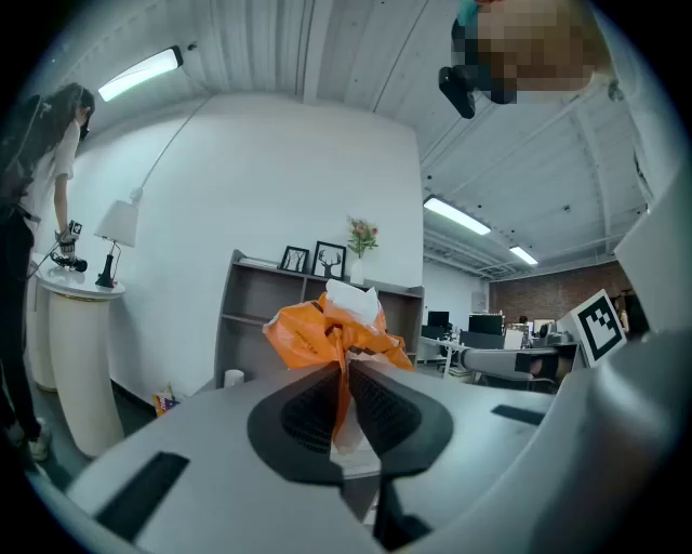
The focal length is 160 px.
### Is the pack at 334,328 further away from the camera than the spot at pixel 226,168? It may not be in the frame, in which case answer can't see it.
no

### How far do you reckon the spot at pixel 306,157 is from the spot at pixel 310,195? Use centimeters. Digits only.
28.0

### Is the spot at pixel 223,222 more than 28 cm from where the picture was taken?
yes

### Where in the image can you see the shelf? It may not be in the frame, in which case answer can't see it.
260,314

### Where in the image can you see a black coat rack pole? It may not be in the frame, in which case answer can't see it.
can't see it

